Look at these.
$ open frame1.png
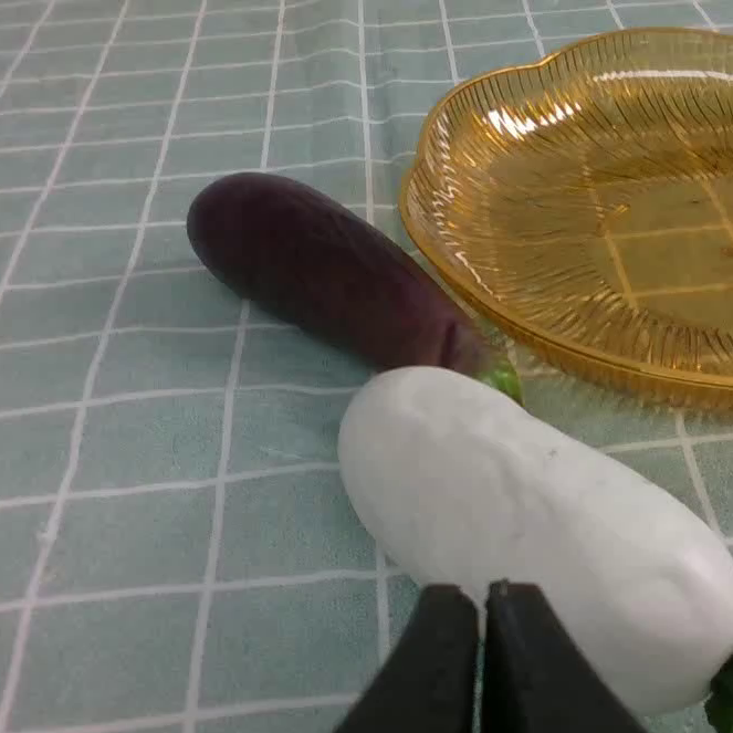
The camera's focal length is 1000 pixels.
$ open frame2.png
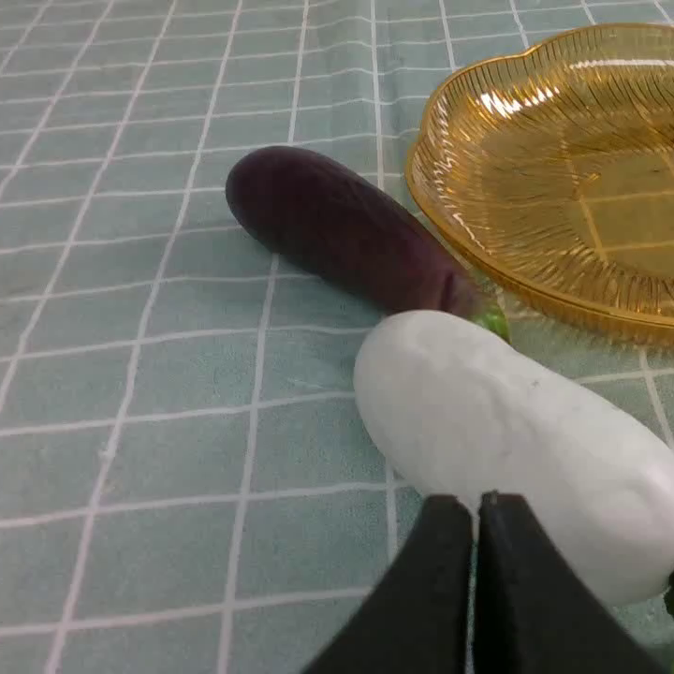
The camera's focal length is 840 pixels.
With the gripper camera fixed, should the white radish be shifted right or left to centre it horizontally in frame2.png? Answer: left
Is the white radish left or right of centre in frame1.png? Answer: right
